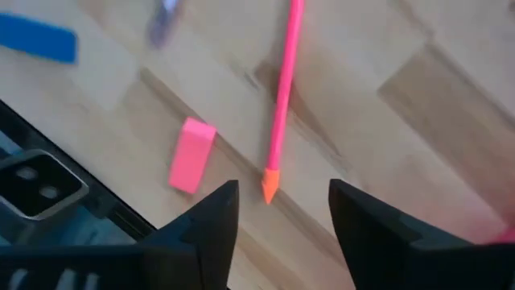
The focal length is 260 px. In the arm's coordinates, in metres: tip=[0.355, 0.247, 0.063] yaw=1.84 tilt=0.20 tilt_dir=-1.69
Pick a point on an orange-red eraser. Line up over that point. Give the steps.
Orange-red eraser: pixel (197, 136)
Where the gripper would land: (297, 145)
Error right in the picture ≈ -0.067 m
Error up in the picture ≈ 0.006 m
Picture right, in the arm's axes = (cos(yaw), sin(yaw)) = (cos(1.84), sin(1.84)) = (-0.266, 0.964)
Picture up, in the arm's axes = (-sin(yaw), cos(yaw)) = (-0.964, -0.266)
Move = error right * picture right + error up * picture up = -0.067 * (-0.266, 0.964) + 0.006 * (-0.964, -0.266) = (0.012, -0.066) m
New position = tip + move = (0.355, 0.247) + (0.012, -0.066) = (0.367, 0.181) m
Distance to move = sqrt(0.012^2 + (-0.066)^2) = 0.067 m
Already lined up (within 0.02 m)? 0.067 >= 0.02, so no
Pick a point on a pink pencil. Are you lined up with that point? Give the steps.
Pink pencil: pixel (272, 170)
Where the gripper would land: (297, 145)
Error right in the picture ≈ -0.016 m
Error up in the picture ≈ -0.015 m
Picture right, in the arm's axes = (cos(yaw), sin(yaw)) = (cos(1.84), sin(1.84)) = (-0.266, 0.964)
Picture up, in the arm's axes = (-sin(yaw), cos(yaw)) = (-0.964, -0.266)
Move = error right * picture right + error up * picture up = -0.016 * (-0.266, 0.964) + (-0.015) * (-0.964, -0.266) = (0.019, -0.011) m
New position = tip + move = (0.355, 0.247) + (0.019, -0.011) = (0.374, 0.236) m
Distance to move = sqrt(0.019^2 + (-0.011)^2) = 0.022 m
Lined up (within 0.02 m)? 0.022 >= 0.02, so no
